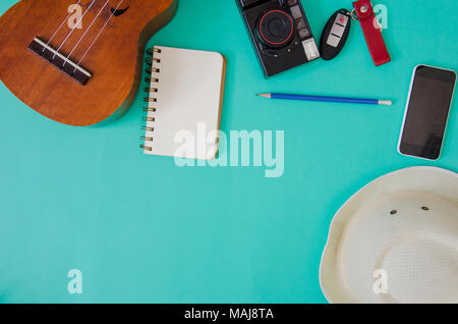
**Question:** Compute the real length of the ukulele bridge seen at [60, 61].
**Answer:** It's 8.5 cm long.

**Question:** Does the camera lens seen at [276, 28] stretch wider than 2 cm? Answer yes or no.
**Answer:** yes

**Question:** 6 cm wide hole, the spiral notebook seen at [183, 103] pass or not
Answer yes or no.
**Answer:** no

